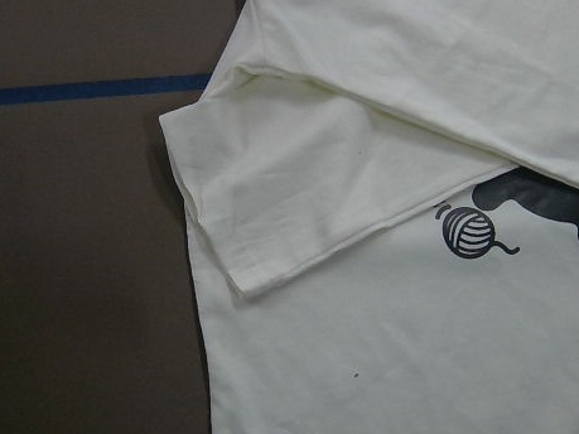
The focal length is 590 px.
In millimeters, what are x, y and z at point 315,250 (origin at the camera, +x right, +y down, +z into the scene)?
(15, 19, 334)

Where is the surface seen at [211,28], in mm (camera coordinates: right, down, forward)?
(-48, -115, 355)

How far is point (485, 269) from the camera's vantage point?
343 millimetres

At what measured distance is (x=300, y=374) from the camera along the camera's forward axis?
31.8 cm

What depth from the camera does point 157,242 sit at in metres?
0.324

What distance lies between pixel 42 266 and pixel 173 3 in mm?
175

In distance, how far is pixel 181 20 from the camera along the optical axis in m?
0.353

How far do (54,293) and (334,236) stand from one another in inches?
6.16

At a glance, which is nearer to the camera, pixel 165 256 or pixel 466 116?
pixel 165 256

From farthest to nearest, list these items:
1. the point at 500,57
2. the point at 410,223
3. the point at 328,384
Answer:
1. the point at 500,57
2. the point at 410,223
3. the point at 328,384

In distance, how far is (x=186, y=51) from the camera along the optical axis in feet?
1.146

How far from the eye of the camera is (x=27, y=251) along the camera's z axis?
31.2 centimetres

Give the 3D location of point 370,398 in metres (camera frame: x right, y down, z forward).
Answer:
(0.043, 0.098, 0.320)

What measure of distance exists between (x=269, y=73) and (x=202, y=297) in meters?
0.139

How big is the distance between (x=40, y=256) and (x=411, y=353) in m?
0.209

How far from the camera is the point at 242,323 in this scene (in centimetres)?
32.0

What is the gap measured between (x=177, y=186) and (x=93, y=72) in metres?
0.084

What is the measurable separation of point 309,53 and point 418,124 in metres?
0.079

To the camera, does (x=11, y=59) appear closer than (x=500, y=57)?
Yes

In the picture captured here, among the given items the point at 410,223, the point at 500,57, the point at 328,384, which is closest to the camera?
the point at 328,384

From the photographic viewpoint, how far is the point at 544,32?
38.0cm

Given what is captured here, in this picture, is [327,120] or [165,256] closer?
[165,256]

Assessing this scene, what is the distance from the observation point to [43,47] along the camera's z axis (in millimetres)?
337
